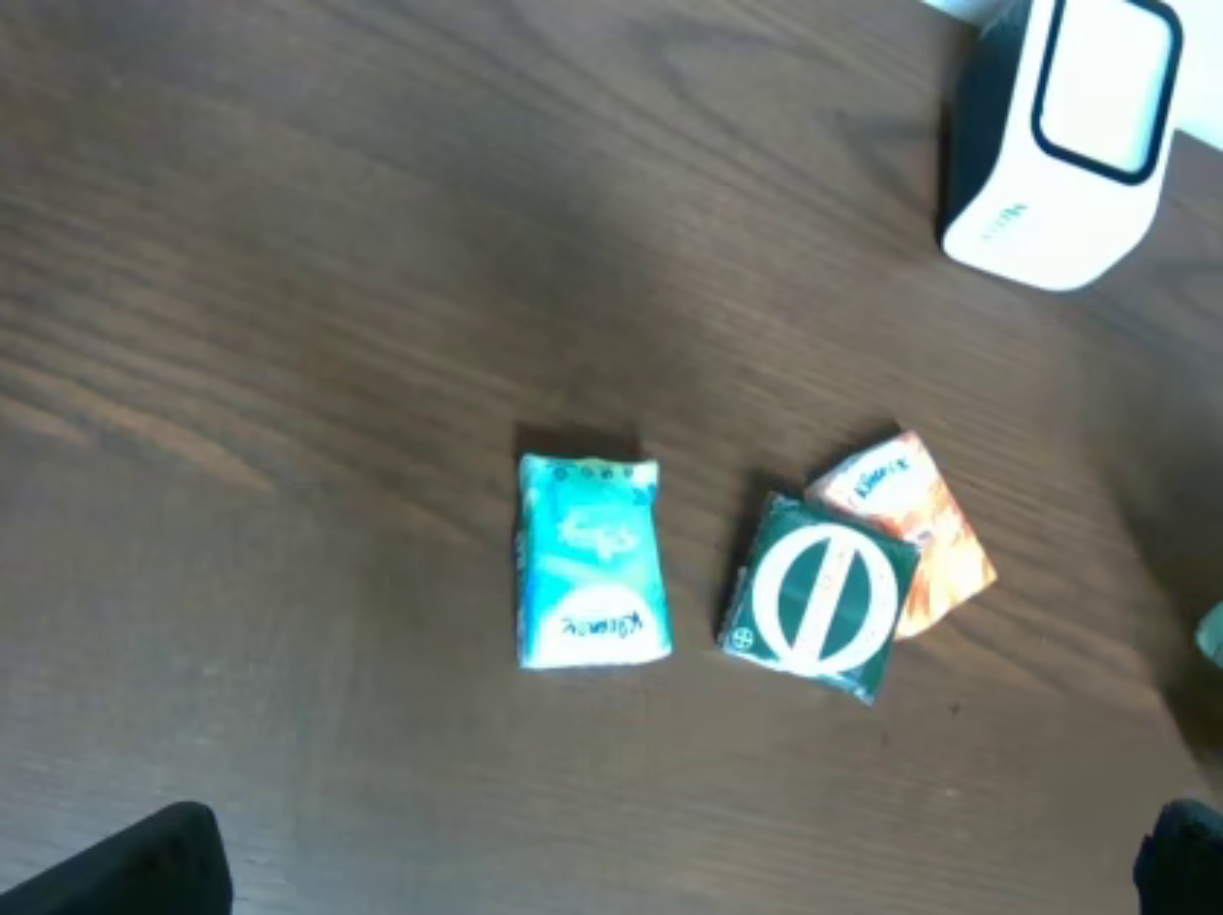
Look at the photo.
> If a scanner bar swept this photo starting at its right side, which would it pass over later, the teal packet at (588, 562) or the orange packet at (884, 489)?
the teal packet
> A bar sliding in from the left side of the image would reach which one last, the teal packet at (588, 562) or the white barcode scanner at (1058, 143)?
the white barcode scanner
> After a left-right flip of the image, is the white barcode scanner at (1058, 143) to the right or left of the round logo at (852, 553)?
left
